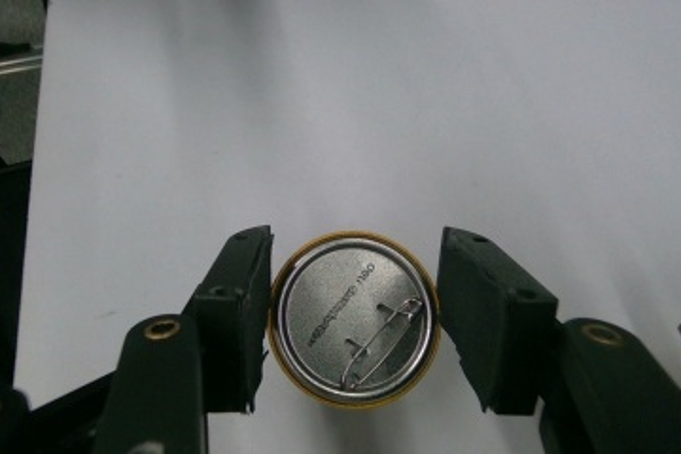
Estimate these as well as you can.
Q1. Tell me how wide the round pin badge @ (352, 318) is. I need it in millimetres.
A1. 34 mm

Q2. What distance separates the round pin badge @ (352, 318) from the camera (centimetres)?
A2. 8.6 cm

